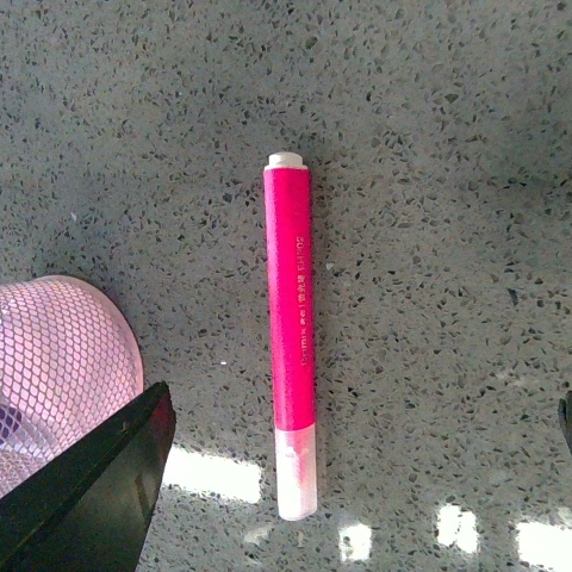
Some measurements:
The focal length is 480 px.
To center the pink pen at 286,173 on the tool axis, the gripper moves 0.019 meters left and 0.025 meters up.
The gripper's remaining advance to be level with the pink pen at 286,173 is 0.082 meters.
